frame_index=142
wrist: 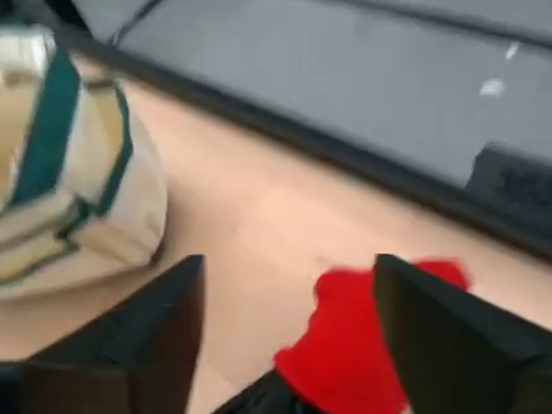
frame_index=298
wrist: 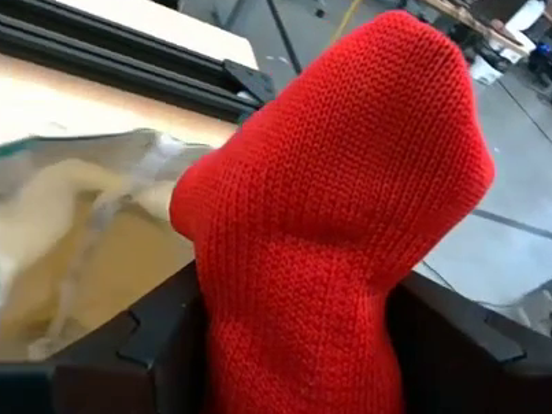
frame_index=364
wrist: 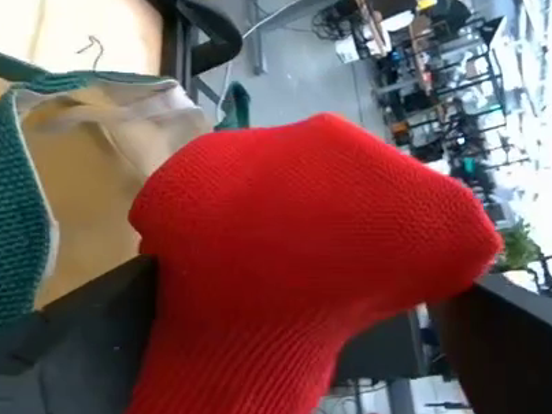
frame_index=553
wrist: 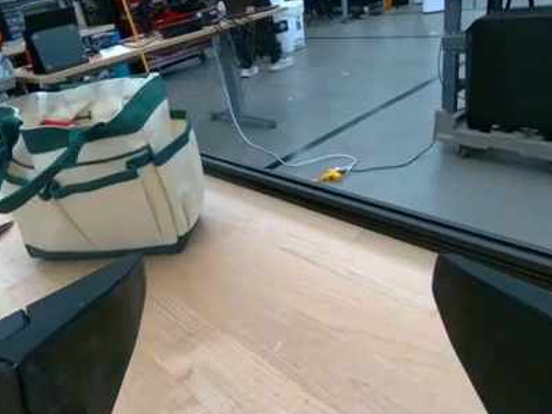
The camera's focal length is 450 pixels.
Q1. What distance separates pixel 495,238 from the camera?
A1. around 343 mm

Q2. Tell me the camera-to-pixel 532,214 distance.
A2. around 1838 mm

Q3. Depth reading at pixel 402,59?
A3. around 4352 mm

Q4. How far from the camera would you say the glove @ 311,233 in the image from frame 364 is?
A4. around 82 mm

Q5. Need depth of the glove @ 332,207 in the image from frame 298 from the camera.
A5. around 76 mm

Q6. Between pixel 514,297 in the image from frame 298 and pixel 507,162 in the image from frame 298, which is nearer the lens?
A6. pixel 514,297 in the image from frame 298

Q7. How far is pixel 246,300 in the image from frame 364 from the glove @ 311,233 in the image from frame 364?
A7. around 19 mm

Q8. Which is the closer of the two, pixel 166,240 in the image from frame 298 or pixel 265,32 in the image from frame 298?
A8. pixel 166,240 in the image from frame 298

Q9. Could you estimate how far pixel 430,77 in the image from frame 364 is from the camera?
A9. around 5720 mm

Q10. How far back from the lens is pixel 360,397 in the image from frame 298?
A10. around 77 mm

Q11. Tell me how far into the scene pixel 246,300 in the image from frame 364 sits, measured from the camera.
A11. around 87 mm

